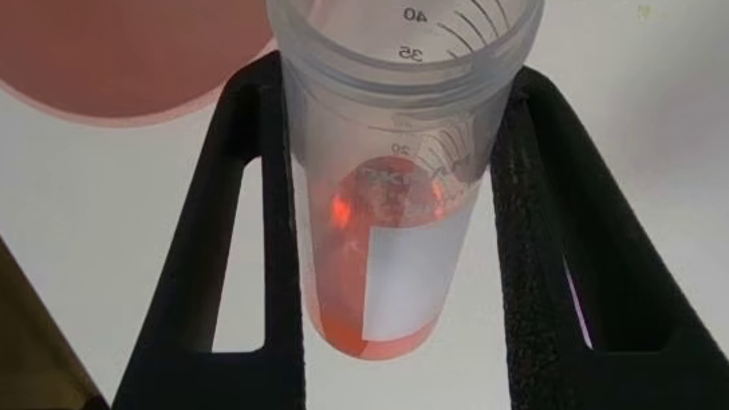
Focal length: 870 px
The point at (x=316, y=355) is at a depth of 32.9 centimeters.
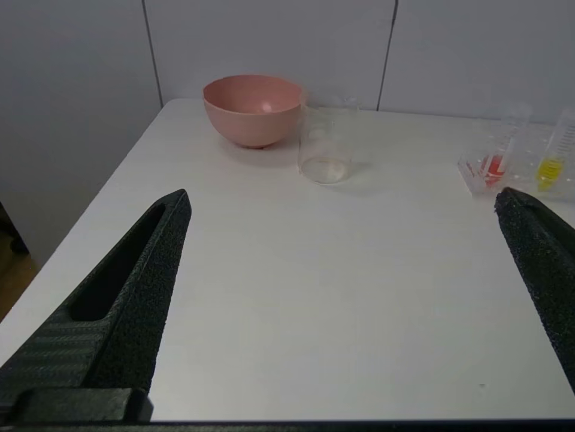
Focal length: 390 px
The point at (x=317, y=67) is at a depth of 67.3 centimeters.
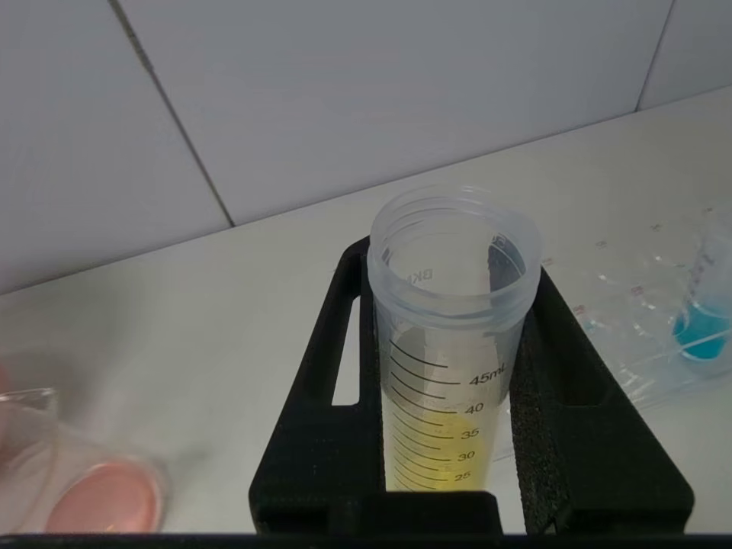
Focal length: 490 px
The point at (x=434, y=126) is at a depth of 42.2 centimeters.
